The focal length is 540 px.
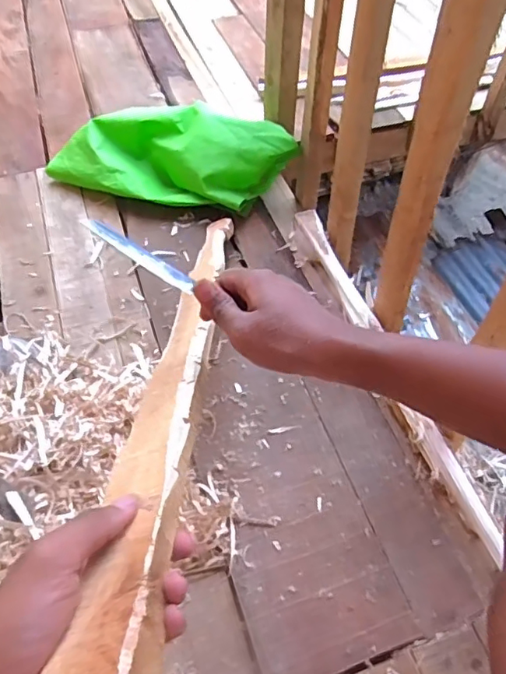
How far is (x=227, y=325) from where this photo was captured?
419mm

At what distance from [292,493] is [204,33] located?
1.48 metres

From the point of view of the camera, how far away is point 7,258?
101.9 centimetres

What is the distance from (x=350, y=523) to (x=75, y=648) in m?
0.52

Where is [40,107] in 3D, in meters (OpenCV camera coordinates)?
(-0.544, -0.588, 1.382)

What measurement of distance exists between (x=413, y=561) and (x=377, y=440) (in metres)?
0.17

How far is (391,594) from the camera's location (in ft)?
2.16

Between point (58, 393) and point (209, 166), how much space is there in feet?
1.75

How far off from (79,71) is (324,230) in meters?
0.95

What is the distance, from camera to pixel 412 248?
0.77m

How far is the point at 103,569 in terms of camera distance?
0.919 ft

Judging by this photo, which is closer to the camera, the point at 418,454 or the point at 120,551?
the point at 120,551

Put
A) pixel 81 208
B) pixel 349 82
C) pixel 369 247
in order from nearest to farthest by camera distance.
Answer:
1. pixel 349 82
2. pixel 369 247
3. pixel 81 208

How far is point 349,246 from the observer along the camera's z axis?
983 millimetres

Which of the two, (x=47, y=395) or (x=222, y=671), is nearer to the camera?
(x=222, y=671)

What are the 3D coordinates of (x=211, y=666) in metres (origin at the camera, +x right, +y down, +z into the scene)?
(-0.047, 0.376, 0.614)

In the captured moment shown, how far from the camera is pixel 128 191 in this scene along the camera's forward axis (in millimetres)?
1116

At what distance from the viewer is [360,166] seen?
90.5cm

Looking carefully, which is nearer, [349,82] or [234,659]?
[234,659]

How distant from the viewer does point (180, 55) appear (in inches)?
61.93

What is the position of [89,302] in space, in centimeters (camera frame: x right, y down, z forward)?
(-28.4, -6.0, 93.9)

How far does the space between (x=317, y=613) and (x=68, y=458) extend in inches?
14.60

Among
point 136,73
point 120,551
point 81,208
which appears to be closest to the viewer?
point 120,551
